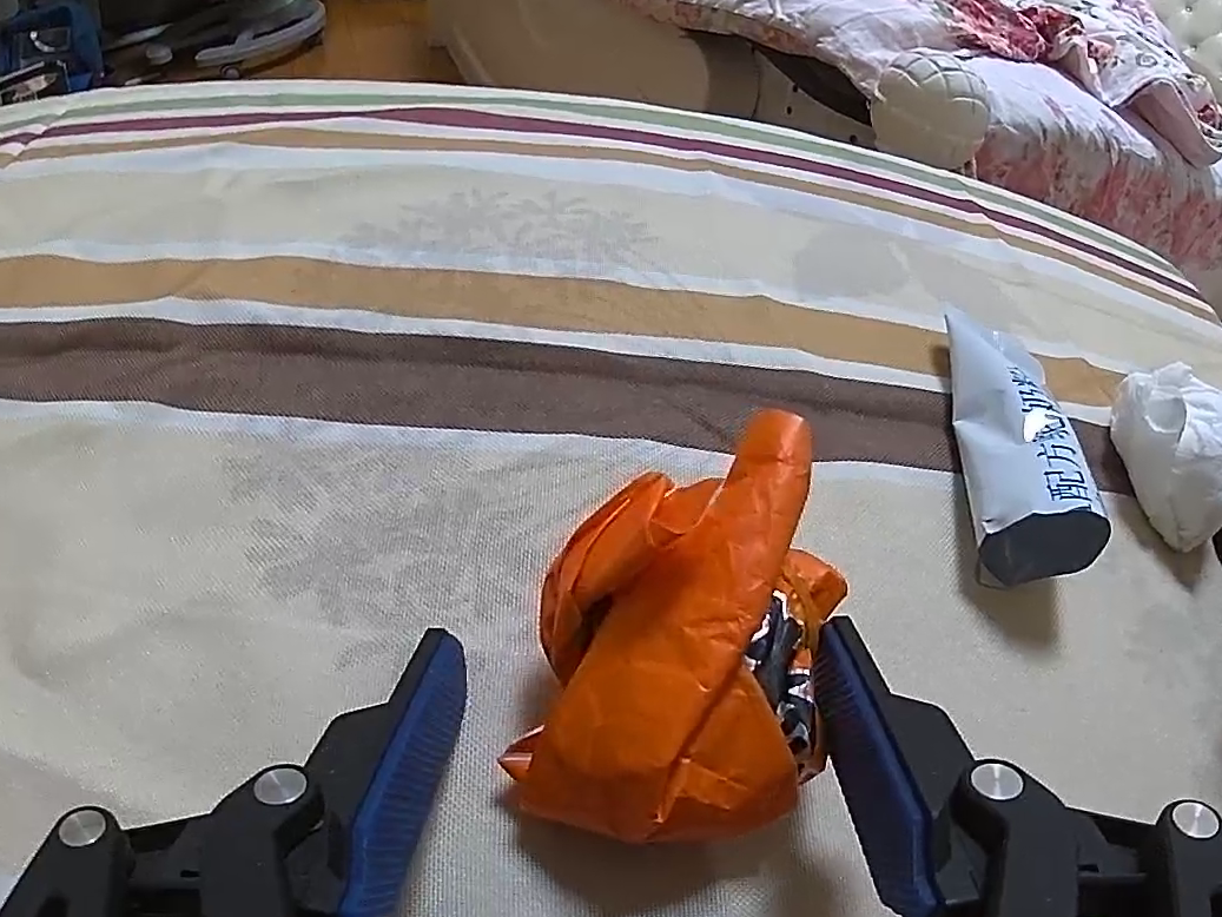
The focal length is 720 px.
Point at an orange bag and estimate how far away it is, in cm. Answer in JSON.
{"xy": [661, 737], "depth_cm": 8.9}
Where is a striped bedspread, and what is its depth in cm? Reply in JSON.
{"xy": [105, 454], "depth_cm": 13.2}
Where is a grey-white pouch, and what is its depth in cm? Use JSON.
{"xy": [1041, 523], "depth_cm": 13.9}
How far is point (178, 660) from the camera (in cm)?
11.0
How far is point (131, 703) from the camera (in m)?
0.10
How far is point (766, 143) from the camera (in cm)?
28.3
